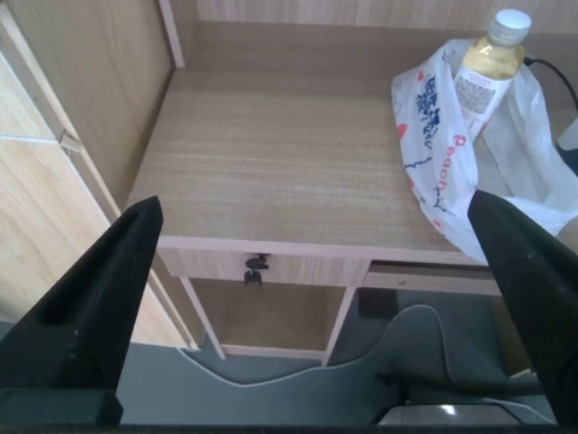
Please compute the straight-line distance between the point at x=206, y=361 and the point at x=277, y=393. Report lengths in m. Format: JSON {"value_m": 0.204}
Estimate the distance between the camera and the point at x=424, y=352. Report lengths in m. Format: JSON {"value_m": 1.072}
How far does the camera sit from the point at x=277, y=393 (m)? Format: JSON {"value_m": 1.008}
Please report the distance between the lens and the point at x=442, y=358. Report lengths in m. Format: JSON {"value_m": 1.066}
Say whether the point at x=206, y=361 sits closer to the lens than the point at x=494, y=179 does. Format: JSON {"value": false}
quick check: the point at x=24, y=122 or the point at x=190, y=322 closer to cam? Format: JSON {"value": "point at x=24, y=122"}
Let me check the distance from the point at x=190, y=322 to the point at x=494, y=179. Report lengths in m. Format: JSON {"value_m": 0.703}
